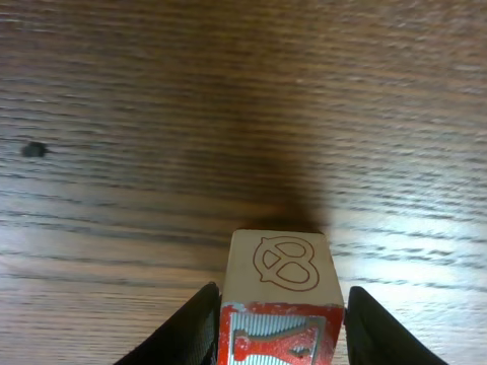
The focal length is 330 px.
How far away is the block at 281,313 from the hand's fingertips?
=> about 0.7 inches
